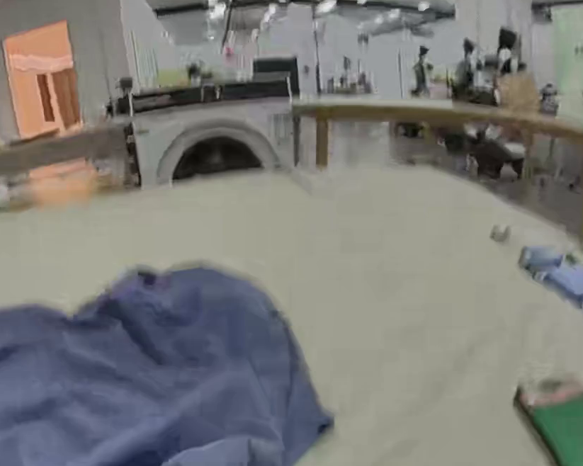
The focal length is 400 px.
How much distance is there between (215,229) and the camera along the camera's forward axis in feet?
2.24

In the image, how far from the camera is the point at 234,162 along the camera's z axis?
1564mm

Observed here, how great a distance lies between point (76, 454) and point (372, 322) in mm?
307

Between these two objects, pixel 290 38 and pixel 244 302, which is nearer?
pixel 244 302

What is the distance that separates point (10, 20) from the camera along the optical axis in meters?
4.91

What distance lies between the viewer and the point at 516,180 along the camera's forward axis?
3971mm

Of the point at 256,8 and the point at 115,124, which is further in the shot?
the point at 256,8

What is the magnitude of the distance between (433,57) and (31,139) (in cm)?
681.7

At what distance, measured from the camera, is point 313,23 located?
297.98 inches

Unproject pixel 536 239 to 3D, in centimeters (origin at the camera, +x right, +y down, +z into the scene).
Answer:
(45.4, -1.2, 67.6)

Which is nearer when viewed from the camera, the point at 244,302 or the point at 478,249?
the point at 244,302

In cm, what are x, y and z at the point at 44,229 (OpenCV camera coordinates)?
(-53.5, -2.8, 77.5)

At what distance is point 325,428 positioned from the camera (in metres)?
0.27

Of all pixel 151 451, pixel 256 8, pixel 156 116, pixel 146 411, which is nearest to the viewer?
pixel 151 451

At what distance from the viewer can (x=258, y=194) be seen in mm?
900

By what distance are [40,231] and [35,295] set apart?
35.6cm

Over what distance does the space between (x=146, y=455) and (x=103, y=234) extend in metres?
0.59

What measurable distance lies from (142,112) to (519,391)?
4.737 feet

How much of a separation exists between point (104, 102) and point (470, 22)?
5.89 metres

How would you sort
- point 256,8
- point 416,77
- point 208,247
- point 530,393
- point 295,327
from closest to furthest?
1. point 530,393
2. point 295,327
3. point 208,247
4. point 416,77
5. point 256,8

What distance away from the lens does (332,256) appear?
1.865 feet

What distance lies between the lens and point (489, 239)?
657mm

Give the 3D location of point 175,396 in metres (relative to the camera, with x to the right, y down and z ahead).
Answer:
(-0.089, 0.127, 0.287)
